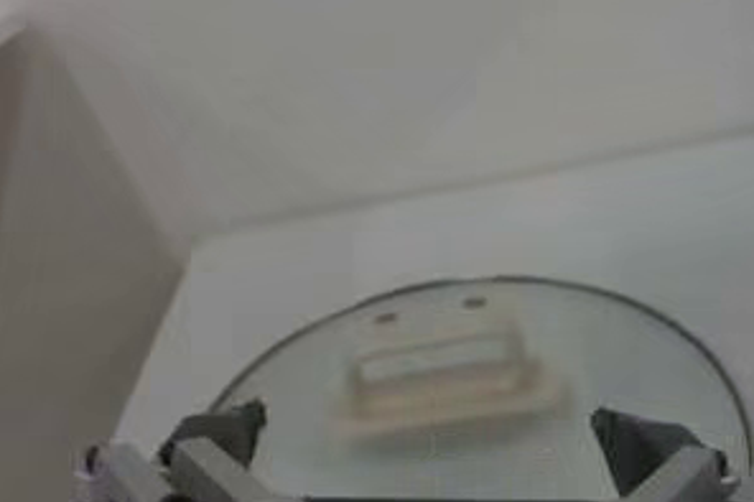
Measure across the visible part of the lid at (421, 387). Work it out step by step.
Actual span ~ 26.6 cm
Opposite edges: (233, 385), (735, 392)
Span in pixels = sqrt((735 - 233)**2 + (392 - 385)**2) = 502 px
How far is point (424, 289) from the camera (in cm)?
52.5
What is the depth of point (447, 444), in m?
0.406
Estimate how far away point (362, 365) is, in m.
0.385
